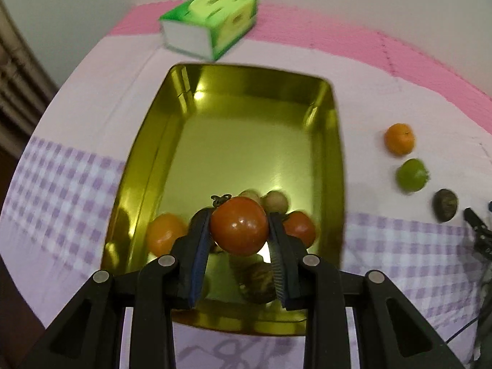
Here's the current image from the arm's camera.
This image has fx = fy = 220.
**Question:** Along a one-metre shelf, which could you line up fewer of, end to end: the red tomato at (239, 228) or the green tissue box at (209, 22)?
**Answer:** the green tissue box

**Question:** Would a computed width ratio of the red tomato at (239, 228) over the green tissue box at (209, 22) below one be a mistake?
**Answer:** no

